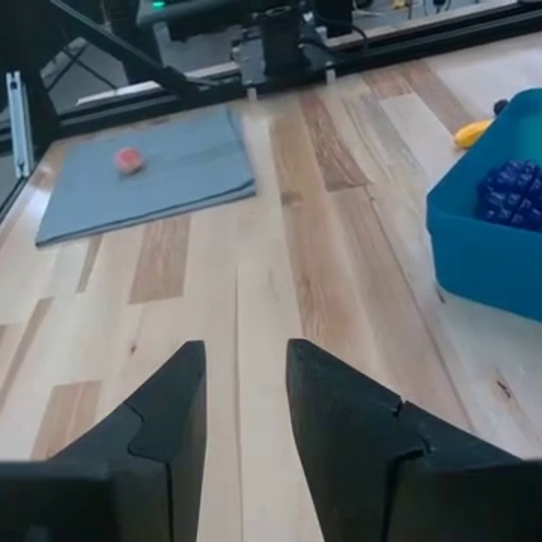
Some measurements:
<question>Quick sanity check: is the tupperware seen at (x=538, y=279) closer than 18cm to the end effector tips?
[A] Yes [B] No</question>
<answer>B</answer>
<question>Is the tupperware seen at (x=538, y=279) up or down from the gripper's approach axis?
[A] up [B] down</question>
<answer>B</answer>
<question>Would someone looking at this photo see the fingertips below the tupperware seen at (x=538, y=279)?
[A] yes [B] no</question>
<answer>A</answer>
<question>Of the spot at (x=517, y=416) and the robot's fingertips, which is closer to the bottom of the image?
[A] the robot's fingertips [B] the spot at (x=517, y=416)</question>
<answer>B</answer>
